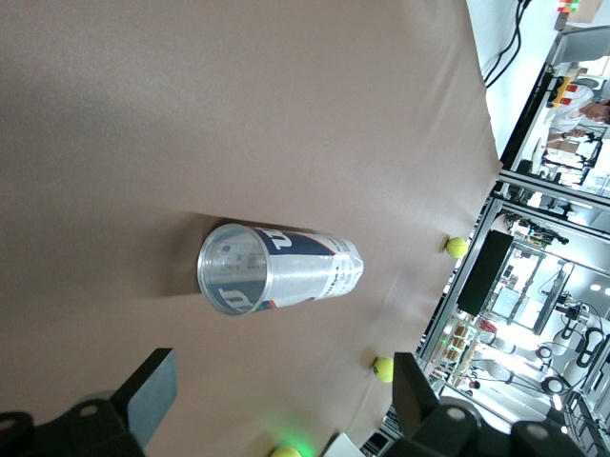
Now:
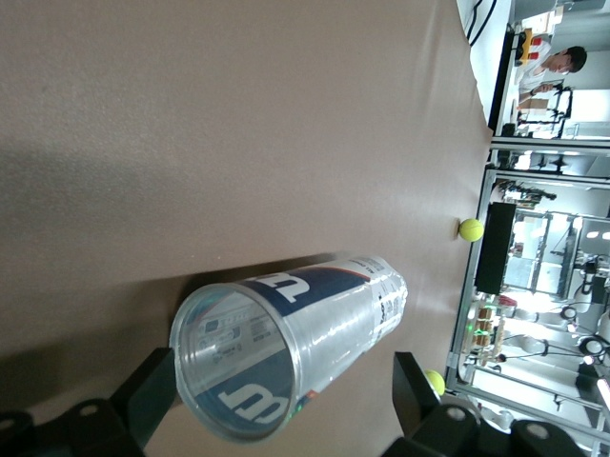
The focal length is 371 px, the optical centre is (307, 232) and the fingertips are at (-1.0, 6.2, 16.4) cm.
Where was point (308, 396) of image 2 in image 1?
[269, 303]
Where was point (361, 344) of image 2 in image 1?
[312, 291]
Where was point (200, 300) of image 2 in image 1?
[226, 230]
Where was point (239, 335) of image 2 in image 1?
[240, 260]
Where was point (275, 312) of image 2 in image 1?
[266, 251]
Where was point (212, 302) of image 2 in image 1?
[231, 234]
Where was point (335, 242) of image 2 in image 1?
[321, 221]
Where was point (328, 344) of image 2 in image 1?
[290, 280]
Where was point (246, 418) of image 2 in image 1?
[230, 306]
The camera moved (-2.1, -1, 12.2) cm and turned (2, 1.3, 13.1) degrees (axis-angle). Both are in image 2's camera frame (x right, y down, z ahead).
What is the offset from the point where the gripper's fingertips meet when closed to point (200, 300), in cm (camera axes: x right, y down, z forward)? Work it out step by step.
Match in image 1: (226, 230)
Lens distortion: small
Corrected for the turn = (226, 230) rotated by (-2, -1.3, -13.1) degrees = (220, 262)
Shift in y = 262 - 300 = -38 px
Pixels from centre = 262 - 232 = 30 px
Depth = (focal length × move down - pixels from centre × move ahead) / shift = (371 × (-1) - 30 × 12.2) / (-38) = (-371 - 366) / (-38) = -737 / (-38) = 19.4 cm
Right of the camera = (x - centre x) × depth / focal length = (200 - 307) × 19.4 / 371 = -5.6 cm
Down from the camera = (y - centre y) × depth / focal length = (300 - 232) × 19.4 / 371 = 3.6 cm
Offset = (right, down, depth) - fingertips = (-5.6, 3.6, 19.4) - (-1.0, 6.2, 16.4) = (-4.6, -2.6, 3.0) cm
If I closed now, would that point be between the fingertips? no
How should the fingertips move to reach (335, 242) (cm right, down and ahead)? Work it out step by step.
Match in image 1: (321, 221)
Lens distortion: small
Corrected for the turn = (321, 221) rotated by (-2, -1.3, -13.1) degrees = (311, 232)
Shift in x = 311 - 335 = -24 px
Pixels from centre = 311 - 307 = 4 px
Depth = (focal length × move right - pixels from centre × move ahead) / shift = (371 × (-2.1) - 4 × 12.2) / (-24) = (-779.1 - 48.8) / (-24) = -827.9 / (-24) = 34.5 cm
Right of the camera = (x - centre x) × depth / focal length = (335 - 307) × 34.5 / 371 = 2.6 cm
Down from the camera = (y - centre y) × depth / focal length = (242 - 232) × 34.5 / 371 = 0.9 cm
Offset = (right, down, depth) - fingertips = (2.6, 0.9, 34.5) - (-1.0, 6.2, 16.4) = (3.6, -5.3, 18.1) cm
If I closed now, would that point be between the fingertips? no
